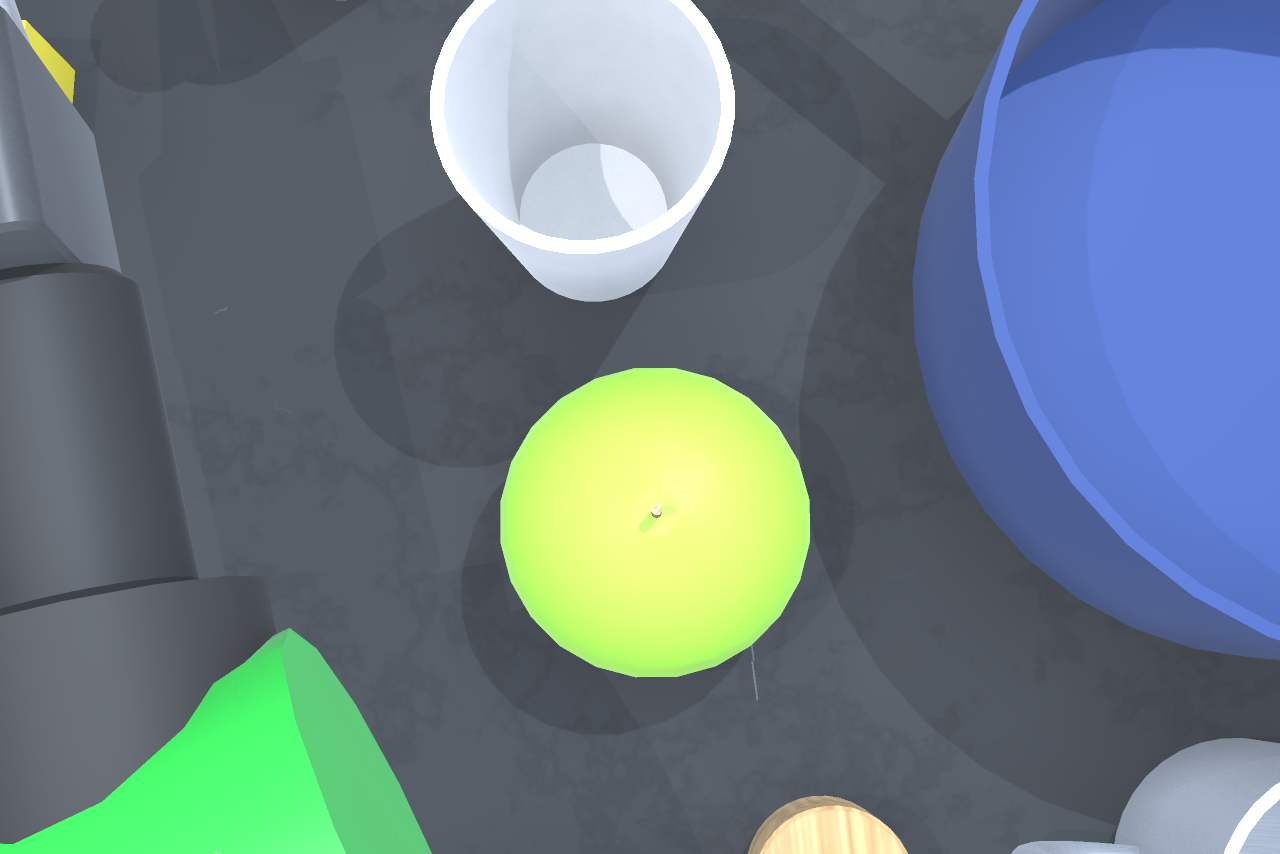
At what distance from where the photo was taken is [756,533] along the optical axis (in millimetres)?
458

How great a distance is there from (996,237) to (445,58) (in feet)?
0.585

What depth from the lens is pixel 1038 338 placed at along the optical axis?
525mm

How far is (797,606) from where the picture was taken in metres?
0.521

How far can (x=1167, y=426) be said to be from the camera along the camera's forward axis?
523 mm

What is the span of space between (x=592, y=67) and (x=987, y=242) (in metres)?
0.117

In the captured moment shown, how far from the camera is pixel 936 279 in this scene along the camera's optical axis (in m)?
0.482

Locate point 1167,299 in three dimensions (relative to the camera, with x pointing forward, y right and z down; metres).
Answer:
(0.527, 0.143, -0.035)

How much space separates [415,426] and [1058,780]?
0.197 metres

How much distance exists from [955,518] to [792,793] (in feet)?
0.282

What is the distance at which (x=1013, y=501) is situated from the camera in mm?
479

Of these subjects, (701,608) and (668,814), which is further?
(668,814)

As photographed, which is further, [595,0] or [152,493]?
[595,0]

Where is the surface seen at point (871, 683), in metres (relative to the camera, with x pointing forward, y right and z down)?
(0.519, 0.062, 0.069)

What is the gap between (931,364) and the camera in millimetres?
508

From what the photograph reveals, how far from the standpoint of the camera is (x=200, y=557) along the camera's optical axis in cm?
52.2

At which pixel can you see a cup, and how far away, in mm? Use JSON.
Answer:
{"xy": [583, 132], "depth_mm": 522}

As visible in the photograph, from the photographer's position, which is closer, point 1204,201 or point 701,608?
point 701,608
